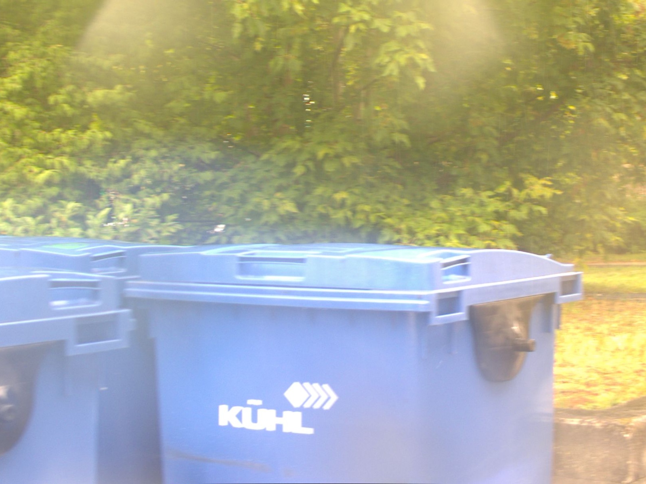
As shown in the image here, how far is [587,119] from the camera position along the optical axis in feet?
32.9

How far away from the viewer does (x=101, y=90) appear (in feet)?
27.4

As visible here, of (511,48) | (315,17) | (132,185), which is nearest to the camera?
(315,17)

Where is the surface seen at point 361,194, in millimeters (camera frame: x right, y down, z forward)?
(246, -306, 8925)

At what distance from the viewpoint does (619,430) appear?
4.86 m

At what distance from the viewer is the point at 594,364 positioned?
22.0 feet

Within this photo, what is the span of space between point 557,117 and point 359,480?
6440 mm

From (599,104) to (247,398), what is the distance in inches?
228

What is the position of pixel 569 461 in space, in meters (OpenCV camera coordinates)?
(0.83, 0.74, 4.68)

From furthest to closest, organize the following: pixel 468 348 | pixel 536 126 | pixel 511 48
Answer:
pixel 536 126 → pixel 511 48 → pixel 468 348

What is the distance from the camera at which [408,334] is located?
4.03m

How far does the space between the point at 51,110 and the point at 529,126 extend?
3680 millimetres

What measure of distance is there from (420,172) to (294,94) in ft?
4.31

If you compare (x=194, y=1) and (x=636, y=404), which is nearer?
(x=636, y=404)

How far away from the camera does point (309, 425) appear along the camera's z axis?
4.25 m

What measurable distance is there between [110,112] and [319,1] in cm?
176

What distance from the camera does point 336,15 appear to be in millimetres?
7815

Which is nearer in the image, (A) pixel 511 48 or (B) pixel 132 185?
(B) pixel 132 185

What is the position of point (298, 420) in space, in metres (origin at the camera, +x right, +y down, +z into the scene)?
(-0.08, 0.55, 4.29)

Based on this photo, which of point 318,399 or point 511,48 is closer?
point 318,399

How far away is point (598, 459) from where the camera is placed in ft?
15.4

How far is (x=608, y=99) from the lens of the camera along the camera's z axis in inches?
378

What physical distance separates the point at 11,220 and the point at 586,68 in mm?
4517
